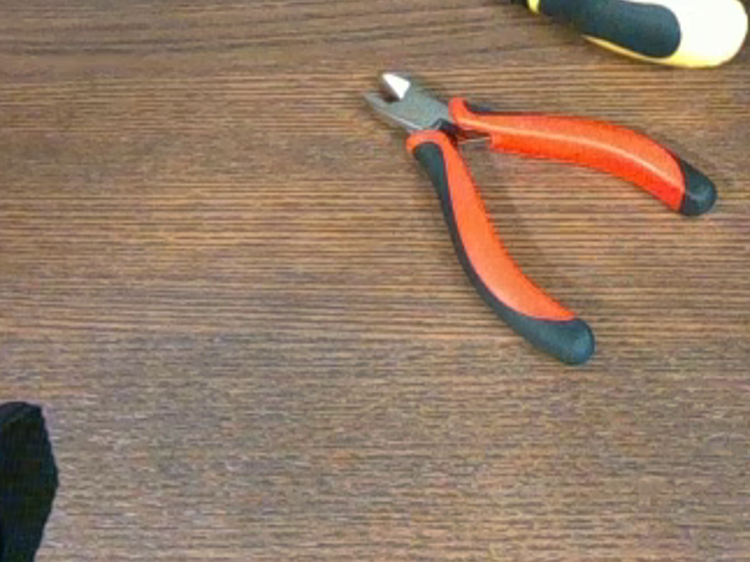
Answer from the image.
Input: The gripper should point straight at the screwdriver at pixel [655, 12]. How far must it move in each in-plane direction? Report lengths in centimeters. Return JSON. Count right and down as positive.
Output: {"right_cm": 7.3, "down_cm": -1.6}
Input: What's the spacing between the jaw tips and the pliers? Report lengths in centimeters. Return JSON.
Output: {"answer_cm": 14.3}
